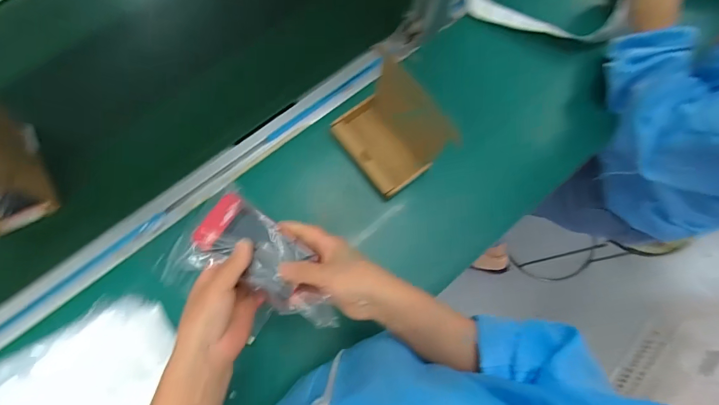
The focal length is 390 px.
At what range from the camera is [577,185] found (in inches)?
33.04

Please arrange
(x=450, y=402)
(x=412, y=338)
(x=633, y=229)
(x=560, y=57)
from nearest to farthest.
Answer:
(x=450, y=402) < (x=412, y=338) < (x=560, y=57) < (x=633, y=229)

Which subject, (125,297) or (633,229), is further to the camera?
(633,229)

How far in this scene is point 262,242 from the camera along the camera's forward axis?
1.312 feet

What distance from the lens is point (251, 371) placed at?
481mm

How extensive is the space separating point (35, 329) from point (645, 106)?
867mm

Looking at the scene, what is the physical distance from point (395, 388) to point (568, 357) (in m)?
0.173

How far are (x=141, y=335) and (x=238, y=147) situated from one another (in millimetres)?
276

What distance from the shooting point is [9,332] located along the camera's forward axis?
1.613ft

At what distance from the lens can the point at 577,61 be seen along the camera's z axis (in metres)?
0.627

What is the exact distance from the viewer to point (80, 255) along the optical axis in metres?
0.520

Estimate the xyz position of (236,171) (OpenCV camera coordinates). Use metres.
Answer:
(-0.178, -0.045, 0.560)

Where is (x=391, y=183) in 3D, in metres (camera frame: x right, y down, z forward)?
(0.043, -0.025, 0.530)

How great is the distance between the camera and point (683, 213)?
0.734m

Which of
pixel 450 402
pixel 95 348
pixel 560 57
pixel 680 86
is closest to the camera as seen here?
pixel 450 402

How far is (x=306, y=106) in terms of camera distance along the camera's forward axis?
592mm

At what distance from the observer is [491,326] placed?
0.351 meters

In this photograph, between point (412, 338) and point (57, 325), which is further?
point (57, 325)

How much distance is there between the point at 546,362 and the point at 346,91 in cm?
44.1

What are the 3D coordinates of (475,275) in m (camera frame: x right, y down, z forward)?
(0.394, 0.245, 1.317)

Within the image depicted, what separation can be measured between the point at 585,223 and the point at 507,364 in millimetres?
722

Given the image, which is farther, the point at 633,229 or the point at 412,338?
the point at 633,229

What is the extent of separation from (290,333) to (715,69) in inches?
28.31
